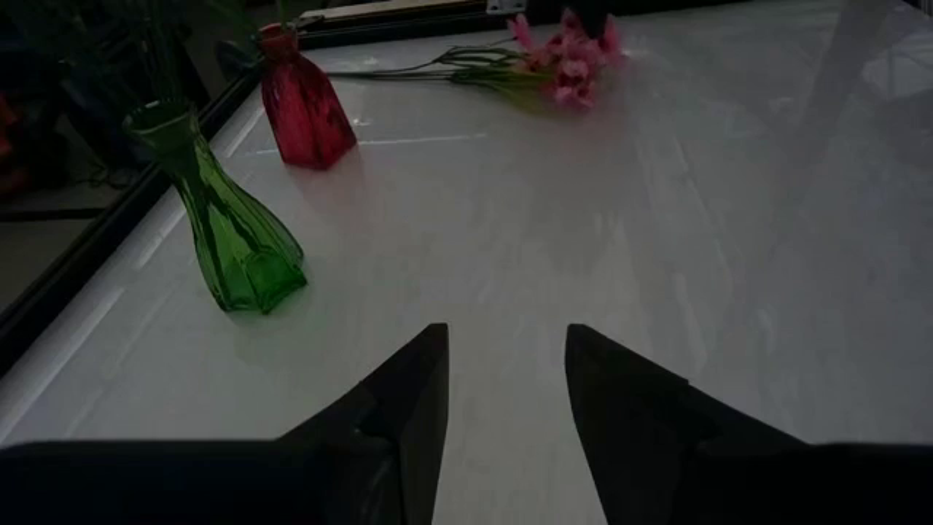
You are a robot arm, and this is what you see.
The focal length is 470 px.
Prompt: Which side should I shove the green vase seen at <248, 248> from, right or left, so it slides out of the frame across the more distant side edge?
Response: left

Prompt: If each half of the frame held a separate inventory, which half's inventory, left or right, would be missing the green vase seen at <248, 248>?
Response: right

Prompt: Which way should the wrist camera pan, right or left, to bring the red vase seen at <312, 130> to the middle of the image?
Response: left

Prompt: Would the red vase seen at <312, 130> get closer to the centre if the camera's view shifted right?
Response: no

